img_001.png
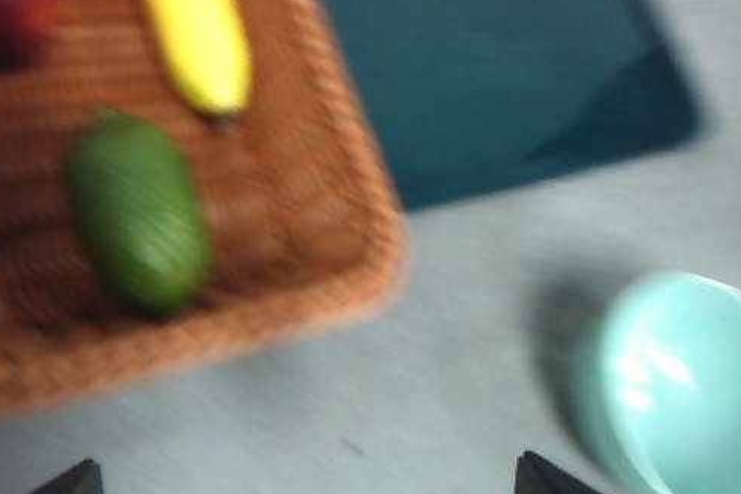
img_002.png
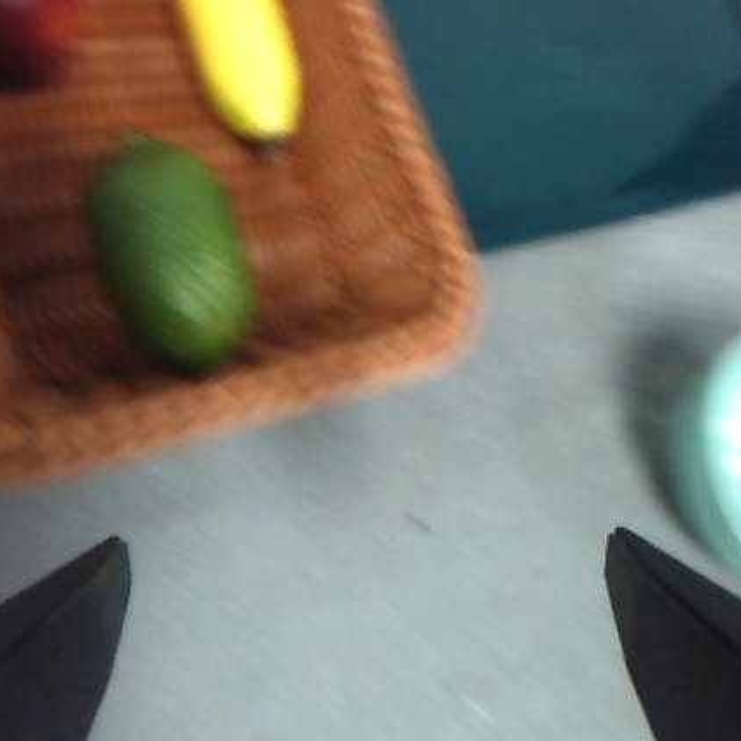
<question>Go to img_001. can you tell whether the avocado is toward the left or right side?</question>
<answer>Left.</answer>
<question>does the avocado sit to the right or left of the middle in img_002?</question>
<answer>Left.</answer>
